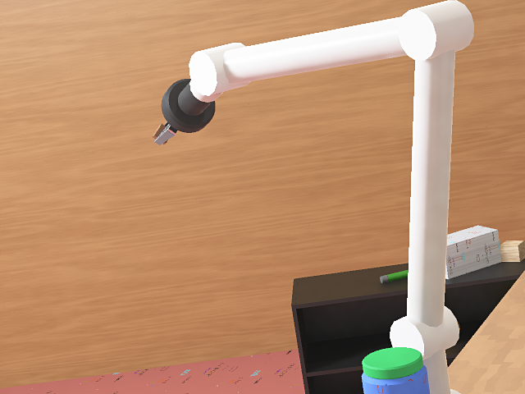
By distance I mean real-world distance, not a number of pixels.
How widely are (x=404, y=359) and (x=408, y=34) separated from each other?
0.385 m

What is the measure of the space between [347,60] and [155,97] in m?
2.975

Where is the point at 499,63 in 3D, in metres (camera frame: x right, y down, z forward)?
(0.788, -0.444, 4.538)

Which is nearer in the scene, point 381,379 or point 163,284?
point 381,379

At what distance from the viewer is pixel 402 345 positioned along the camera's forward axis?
5.739ft

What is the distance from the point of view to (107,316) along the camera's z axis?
15.756ft

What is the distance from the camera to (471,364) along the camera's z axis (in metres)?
1.976

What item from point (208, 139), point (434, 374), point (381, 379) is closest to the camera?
point (381, 379)

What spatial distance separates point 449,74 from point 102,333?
3362 millimetres

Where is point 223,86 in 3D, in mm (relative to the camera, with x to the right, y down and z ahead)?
(-52, -148, 1832)

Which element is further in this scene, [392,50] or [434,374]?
[434,374]

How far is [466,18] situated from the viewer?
5.240ft

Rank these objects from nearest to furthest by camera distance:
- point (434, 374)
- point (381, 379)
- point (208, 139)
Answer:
point (381, 379), point (434, 374), point (208, 139)

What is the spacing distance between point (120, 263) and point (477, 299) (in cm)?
205.2

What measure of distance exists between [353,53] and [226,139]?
2.979m

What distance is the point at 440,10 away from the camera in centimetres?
158.4

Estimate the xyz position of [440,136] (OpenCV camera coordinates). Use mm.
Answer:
(214, -72, 1635)

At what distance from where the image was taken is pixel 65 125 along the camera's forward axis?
4.656m

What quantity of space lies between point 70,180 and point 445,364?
3087mm

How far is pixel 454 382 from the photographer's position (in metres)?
1.918

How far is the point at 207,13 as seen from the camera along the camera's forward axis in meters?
4.547

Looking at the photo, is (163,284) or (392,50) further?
(163,284)

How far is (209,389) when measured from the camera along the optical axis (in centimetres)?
453.7
